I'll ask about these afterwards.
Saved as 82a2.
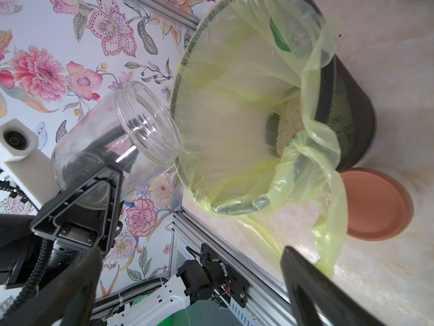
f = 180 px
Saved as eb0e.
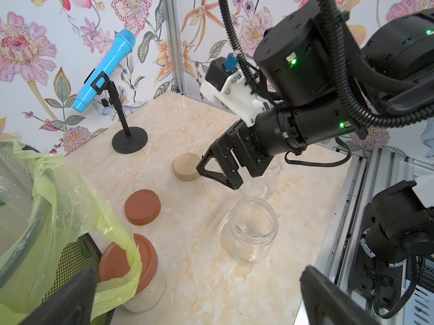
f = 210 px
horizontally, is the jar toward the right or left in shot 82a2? Left.
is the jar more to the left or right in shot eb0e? Left.
